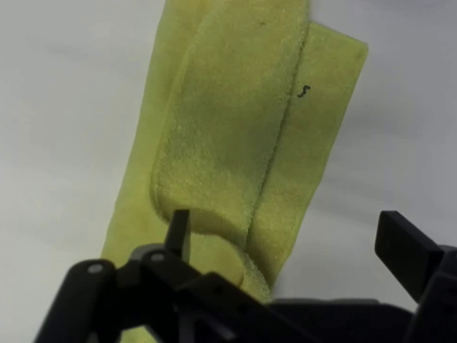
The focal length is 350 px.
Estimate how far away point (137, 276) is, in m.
0.112
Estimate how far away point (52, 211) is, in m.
0.252
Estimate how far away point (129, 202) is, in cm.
24.8
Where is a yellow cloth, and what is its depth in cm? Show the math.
Location: (234, 138)
Endpoints: (140, 115), (326, 161)
Size in pixels = √((326 − 140)² + (161 − 115)²) = 192 px
True size ≈ 13.4 cm
Depth = focal length × true size ÷ size in pixels = 350 × 13.4 ÷ 192 = 24.4 cm
